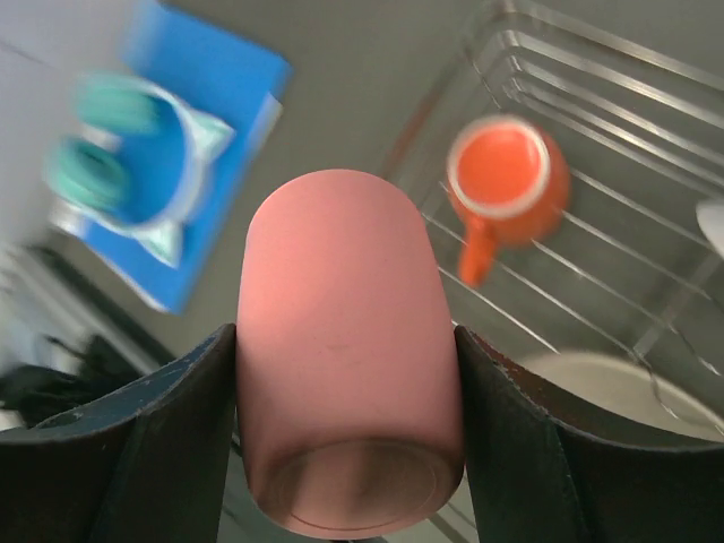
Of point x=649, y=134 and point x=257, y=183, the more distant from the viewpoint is point x=257, y=183.
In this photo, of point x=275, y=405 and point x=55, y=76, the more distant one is point x=55, y=76.
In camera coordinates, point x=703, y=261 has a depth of 32 cm.
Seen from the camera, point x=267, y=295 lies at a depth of 12 cm.
